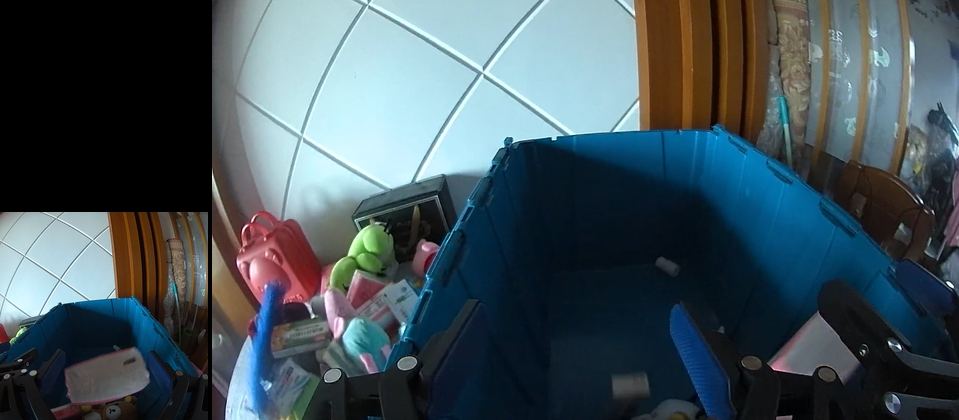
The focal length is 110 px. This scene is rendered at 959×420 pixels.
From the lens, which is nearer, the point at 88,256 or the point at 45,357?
the point at 45,357

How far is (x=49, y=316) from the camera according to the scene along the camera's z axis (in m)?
0.403

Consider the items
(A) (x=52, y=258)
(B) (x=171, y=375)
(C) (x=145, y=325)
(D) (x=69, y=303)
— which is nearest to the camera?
(B) (x=171, y=375)

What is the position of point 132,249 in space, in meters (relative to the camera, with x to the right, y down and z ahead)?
(0.211, -0.501, 0.660)

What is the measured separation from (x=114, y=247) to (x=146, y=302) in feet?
1.733

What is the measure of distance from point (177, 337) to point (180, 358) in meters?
1.199

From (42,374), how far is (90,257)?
865mm

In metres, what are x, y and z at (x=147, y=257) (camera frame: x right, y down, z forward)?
(0.344, -0.472, 0.708)

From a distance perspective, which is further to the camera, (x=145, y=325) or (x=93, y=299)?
(x=93, y=299)

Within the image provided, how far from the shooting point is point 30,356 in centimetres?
11.4

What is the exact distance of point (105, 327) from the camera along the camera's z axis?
0.584 meters

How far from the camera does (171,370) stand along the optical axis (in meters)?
0.069

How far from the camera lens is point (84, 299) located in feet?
2.847

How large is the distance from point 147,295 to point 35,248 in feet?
3.438

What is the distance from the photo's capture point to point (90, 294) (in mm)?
866

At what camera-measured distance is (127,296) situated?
0.835m

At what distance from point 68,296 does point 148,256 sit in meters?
0.732

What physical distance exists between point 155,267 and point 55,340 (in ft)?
2.921

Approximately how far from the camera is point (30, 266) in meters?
0.648

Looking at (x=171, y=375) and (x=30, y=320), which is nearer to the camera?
(x=171, y=375)

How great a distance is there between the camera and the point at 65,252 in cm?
69.3

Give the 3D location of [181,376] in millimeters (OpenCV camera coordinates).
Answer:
(62, 48, 58)

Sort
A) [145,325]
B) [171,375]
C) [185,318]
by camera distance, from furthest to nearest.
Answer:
[185,318], [145,325], [171,375]
